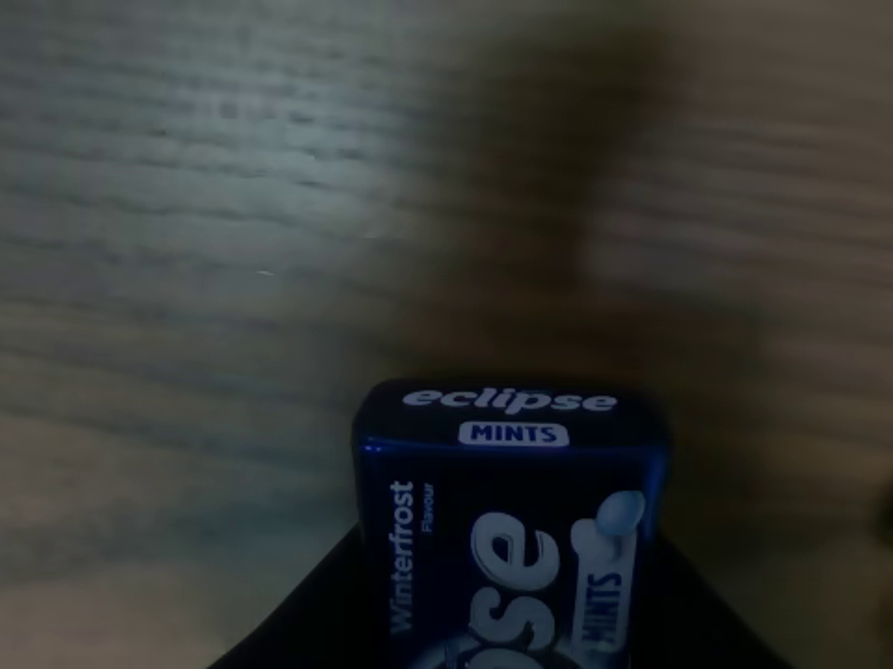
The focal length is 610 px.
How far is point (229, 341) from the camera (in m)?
0.096
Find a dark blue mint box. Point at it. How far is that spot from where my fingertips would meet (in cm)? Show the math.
Where the fingertips would meet: pixel (521, 527), depth ~ 9.9 cm
Dark blue mint box: pixel (512, 467), depth ~ 6.9 cm
Forward = object depth - fingertip depth = 6.9 - 9.9 = -3.0 cm
Right of the fingertips ~ -0.1 cm
Down from the fingertips ~ -1.6 cm
Straight-line distance = sqrt(forward**2 + right**2 + down**2) = sqrt((-3.0)**2 + (-0.1)**2 + (-1.6)**2) = 3.4 cm
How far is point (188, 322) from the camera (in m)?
0.095
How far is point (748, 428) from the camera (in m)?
0.104
